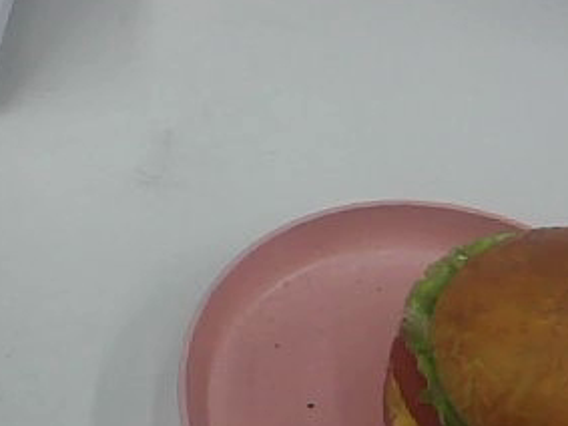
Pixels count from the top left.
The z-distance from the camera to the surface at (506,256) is 36.0 cm.
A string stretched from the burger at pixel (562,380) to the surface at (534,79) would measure 28.7 cm.
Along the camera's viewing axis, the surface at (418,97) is 55.9 cm out.
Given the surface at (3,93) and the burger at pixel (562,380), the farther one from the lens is the surface at (3,93).
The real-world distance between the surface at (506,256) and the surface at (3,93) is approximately 30.1 cm.
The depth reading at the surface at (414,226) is 46.8 cm.
